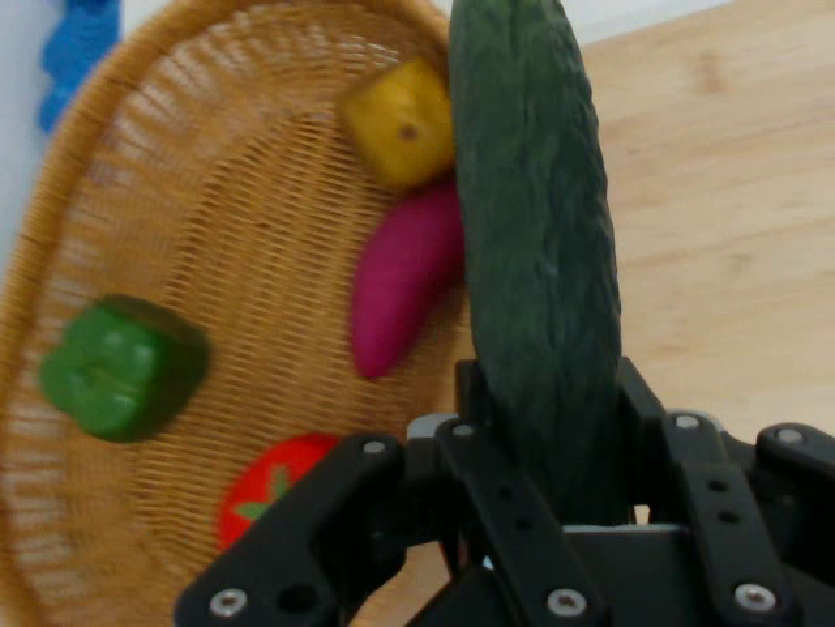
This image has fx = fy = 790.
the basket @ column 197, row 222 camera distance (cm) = 47
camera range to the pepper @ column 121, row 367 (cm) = 38
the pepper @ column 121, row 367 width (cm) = 7
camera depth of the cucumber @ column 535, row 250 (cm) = 16
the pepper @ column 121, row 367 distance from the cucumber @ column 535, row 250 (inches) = 11
